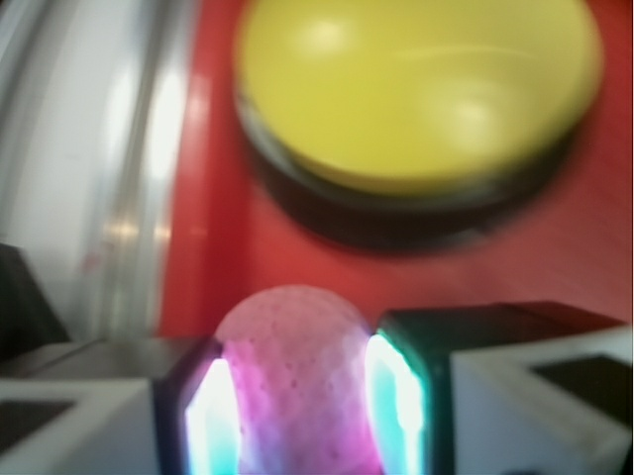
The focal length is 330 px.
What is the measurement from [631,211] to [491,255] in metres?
0.036

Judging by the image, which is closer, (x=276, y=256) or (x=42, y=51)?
(x=276, y=256)

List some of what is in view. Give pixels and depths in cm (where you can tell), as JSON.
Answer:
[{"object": "red tray", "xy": [207, 247], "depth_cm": 8.4}, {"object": "yellow button", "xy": [416, 90]}, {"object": "pink ball", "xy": [296, 376]}]

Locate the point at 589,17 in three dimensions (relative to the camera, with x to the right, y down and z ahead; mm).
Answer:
(84, -66, 81)

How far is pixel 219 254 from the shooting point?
0.277ft

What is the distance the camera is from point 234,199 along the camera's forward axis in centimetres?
8.9

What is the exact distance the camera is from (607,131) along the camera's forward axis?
74 mm

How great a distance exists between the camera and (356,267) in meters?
0.079

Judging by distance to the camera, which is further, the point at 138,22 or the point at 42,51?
the point at 42,51

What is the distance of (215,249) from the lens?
0.084 m

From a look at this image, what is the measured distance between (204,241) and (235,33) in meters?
0.068

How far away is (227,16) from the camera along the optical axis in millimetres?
100

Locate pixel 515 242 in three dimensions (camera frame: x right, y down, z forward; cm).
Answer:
(5.0, 0.0, 7.3)

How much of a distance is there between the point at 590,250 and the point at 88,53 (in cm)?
20.9

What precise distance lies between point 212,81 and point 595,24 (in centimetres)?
11.3

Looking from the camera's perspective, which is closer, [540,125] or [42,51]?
[540,125]

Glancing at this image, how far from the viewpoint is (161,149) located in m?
0.093

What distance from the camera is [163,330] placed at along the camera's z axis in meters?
0.078
